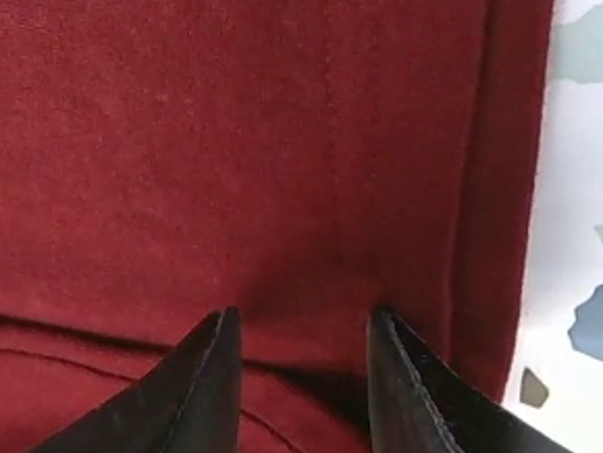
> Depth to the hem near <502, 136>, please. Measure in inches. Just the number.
4.3
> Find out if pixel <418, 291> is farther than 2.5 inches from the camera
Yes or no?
yes
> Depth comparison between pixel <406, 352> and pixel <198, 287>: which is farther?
pixel <198, 287>
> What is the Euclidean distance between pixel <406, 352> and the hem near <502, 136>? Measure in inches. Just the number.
1.3
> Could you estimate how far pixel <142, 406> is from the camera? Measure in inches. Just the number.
3.8
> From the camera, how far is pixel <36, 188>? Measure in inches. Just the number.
5.6
